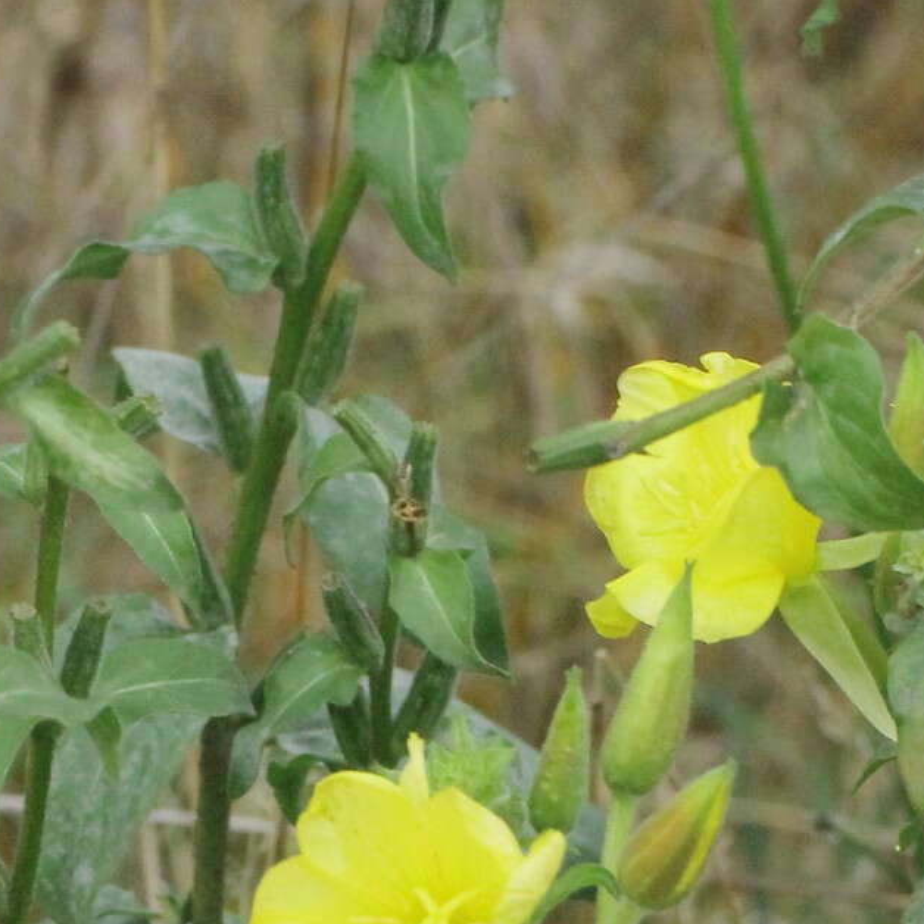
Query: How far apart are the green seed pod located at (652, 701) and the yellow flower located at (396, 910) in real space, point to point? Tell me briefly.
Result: Roughly 5.0 centimetres in a straight line.
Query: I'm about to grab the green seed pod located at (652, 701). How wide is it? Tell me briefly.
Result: About 1.1 centimetres, judging by the image.
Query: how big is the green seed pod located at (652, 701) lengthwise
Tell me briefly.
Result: 3.5 centimetres or so.
